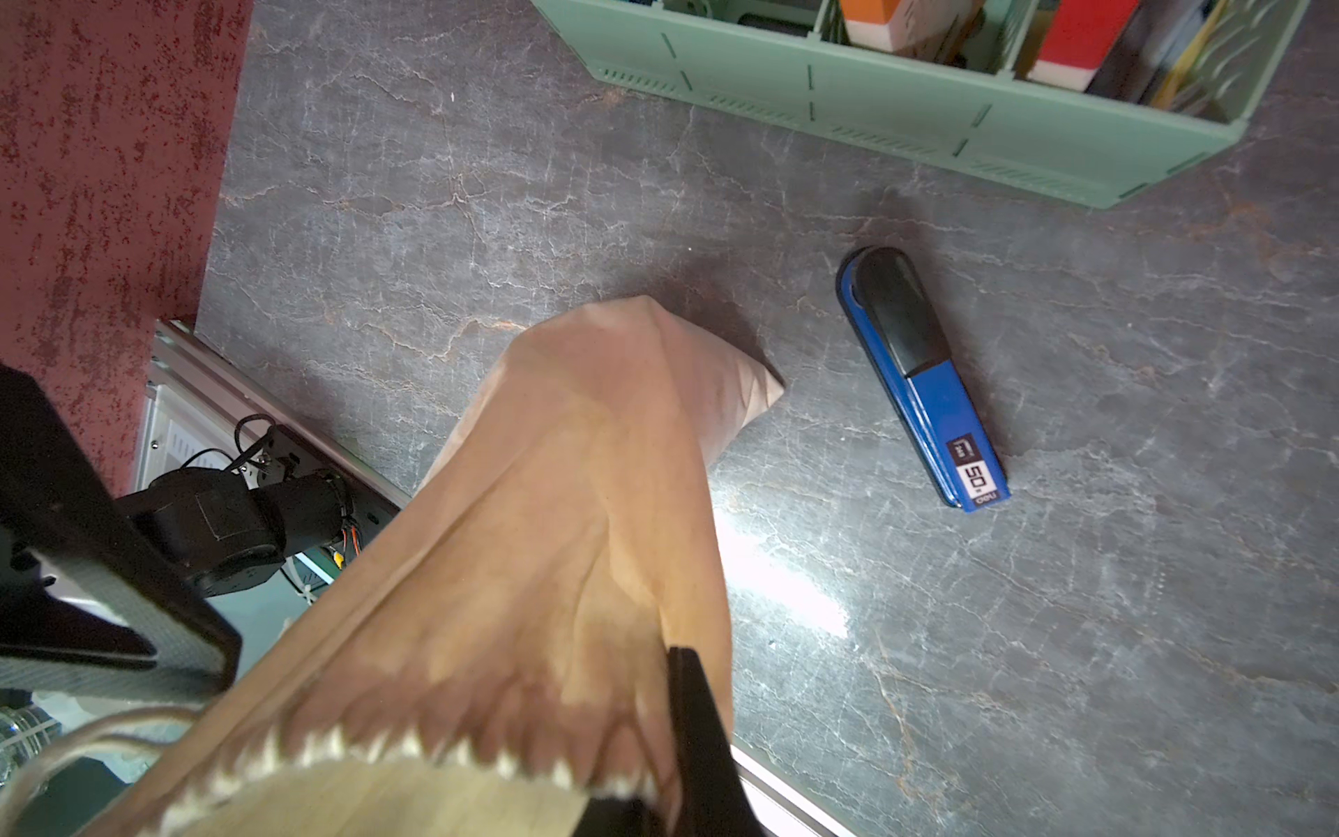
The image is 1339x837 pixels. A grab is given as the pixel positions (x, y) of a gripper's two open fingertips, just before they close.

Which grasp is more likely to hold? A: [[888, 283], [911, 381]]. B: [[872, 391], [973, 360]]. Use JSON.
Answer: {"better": "B", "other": "too_narrow"}

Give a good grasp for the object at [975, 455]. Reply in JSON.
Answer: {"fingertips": [[877, 395], [965, 354]]}

